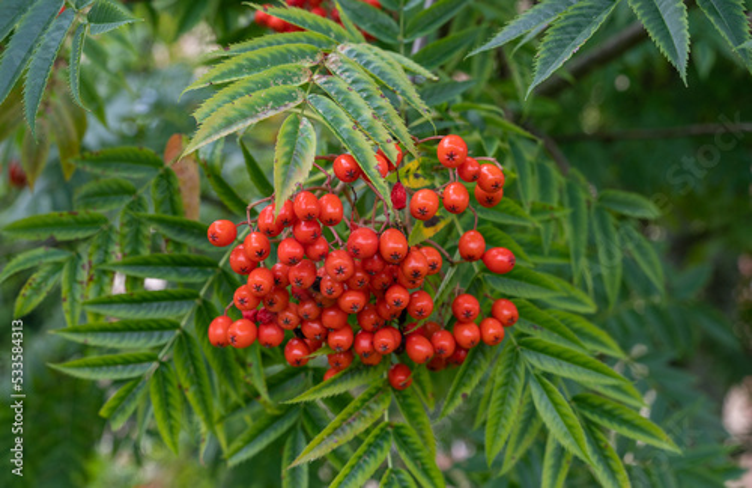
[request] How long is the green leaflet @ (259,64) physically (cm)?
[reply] around 4.8 cm
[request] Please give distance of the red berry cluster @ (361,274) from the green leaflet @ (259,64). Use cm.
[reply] around 8.0 cm
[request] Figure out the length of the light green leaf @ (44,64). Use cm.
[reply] around 4.3 cm
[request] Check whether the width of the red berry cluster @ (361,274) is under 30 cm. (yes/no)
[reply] yes
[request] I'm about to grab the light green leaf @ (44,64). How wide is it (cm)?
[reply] around 1.6 cm
